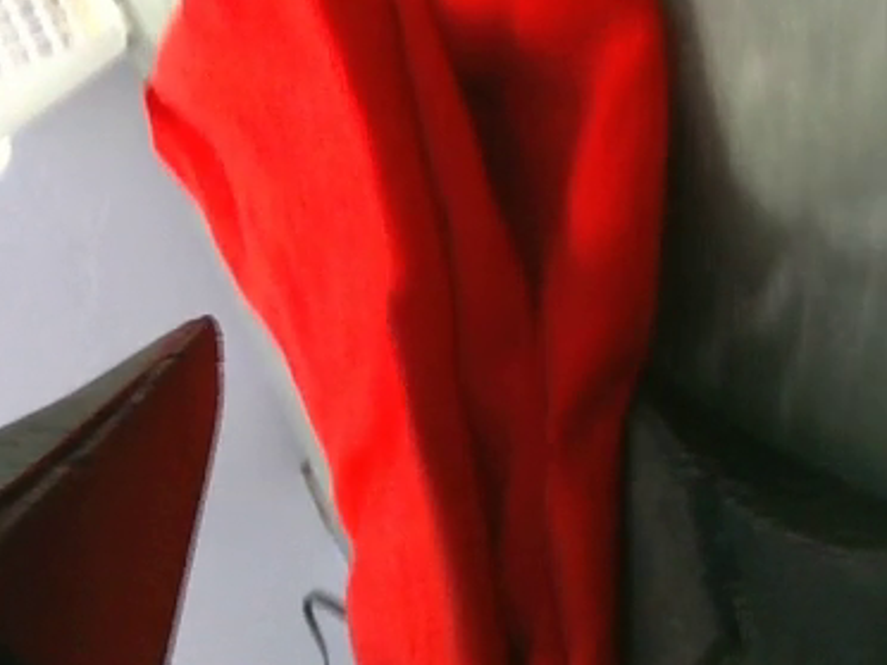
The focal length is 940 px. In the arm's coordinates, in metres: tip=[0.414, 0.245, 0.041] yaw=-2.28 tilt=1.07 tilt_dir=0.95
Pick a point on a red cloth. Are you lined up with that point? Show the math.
Red cloth: pixel (408, 89)
Where the gripper would land if it went straight down: (534, 275)
Gap right in the picture ≈ -0.003 m
Gap up in the picture ≈ 0.051 m
Picture right, in the arm's axes = (cos(yaw), sin(yaw)) = (cos(-2.28), sin(-2.28)) = (-0.651, -0.759)
Picture up, in the arm's axes = (-sin(yaw), cos(yaw)) = (0.759, -0.651)
Move = gap right · picture right + gap up · picture up = -0.003 · (-0.651, -0.759) + 0.051 · (0.759, -0.651) = (0.041, -0.031) m
Target = tip + move = (0.414, 0.245) + (0.041, -0.031) = (0.455, 0.214) m
Length of the move = √(0.041² + (-0.031)²) = 0.051 m
Lined up (within 0.02 m)? 0.051 ≥ 0.02, so no
